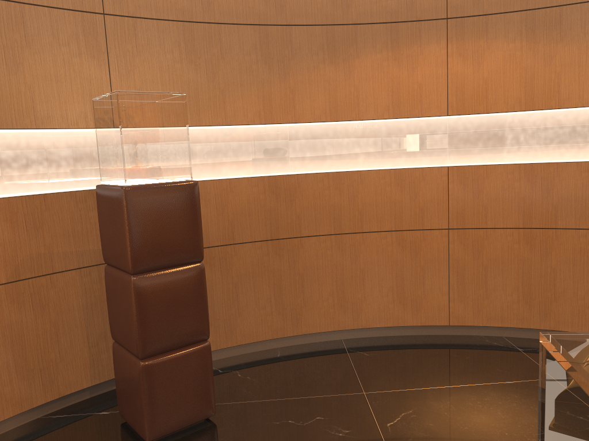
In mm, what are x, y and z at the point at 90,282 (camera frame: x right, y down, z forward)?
(-1383, 422, 3451)

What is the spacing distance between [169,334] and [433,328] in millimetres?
2437

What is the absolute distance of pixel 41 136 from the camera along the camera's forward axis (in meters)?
3.18

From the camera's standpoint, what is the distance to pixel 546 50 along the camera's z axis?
3830 millimetres

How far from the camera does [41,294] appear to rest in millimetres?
3235

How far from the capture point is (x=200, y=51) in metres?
3.74

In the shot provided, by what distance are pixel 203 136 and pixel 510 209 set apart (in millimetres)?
2481

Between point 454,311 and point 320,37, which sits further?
point 454,311

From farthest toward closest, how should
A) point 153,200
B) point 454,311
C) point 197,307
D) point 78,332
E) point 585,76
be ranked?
1. point 454,311
2. point 585,76
3. point 78,332
4. point 197,307
5. point 153,200

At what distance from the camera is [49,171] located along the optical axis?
10.6 ft

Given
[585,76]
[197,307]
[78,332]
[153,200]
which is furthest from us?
[585,76]

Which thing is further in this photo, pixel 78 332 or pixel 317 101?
pixel 317 101

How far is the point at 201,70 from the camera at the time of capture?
376 centimetres

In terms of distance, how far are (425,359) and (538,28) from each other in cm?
264

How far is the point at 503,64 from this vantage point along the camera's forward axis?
393 cm

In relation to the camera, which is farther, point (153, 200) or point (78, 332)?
point (78, 332)

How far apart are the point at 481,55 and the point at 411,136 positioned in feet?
2.64

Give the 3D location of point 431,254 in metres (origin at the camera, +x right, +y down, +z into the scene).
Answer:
(1.14, 0.28, 4.25)

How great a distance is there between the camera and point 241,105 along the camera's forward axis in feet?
12.8

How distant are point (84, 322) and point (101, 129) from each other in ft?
4.47

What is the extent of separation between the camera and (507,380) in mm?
3504

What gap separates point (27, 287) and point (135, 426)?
1.09 metres

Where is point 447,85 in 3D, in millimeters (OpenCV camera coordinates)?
(1212, -1075, 4047)
